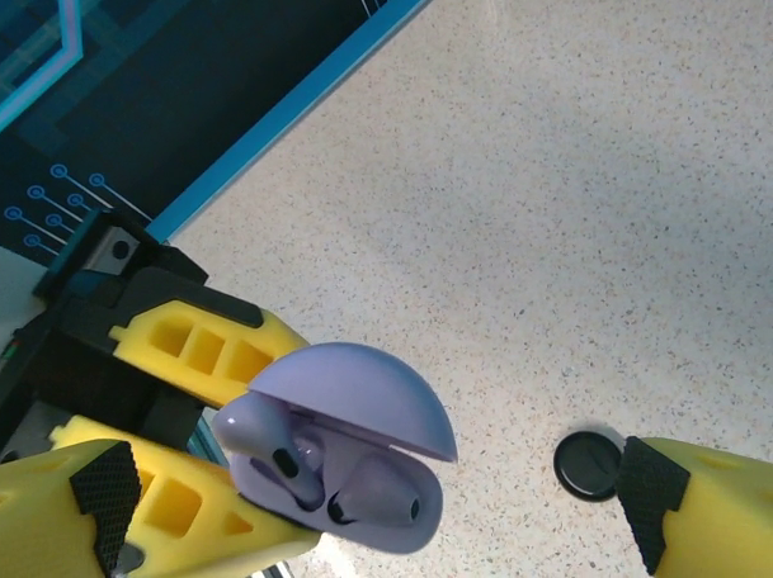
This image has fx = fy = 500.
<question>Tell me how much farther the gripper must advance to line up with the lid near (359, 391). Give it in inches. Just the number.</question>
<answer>0.4</answer>
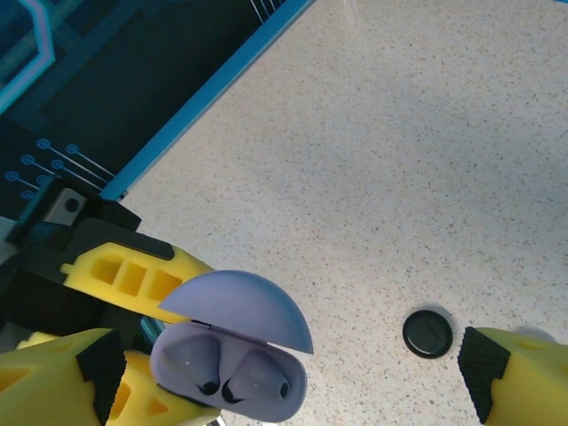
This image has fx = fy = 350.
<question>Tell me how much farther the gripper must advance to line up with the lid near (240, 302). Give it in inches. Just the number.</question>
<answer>0.3</answer>
